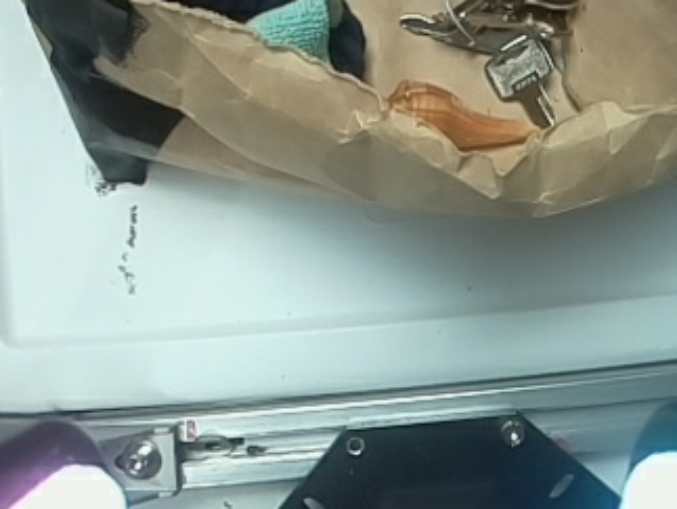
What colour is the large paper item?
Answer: The paper is brown.
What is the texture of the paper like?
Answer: Crinkled and creased.
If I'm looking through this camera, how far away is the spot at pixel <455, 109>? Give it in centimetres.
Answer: 27.0
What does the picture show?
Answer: A crumpled brown paper bag or sheet with keys, an orange-brown object and a bumpy teal item sits on a white surface, above a metal rail with a black plate.
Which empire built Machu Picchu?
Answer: Machu Picchu was built by the Inca Empire.
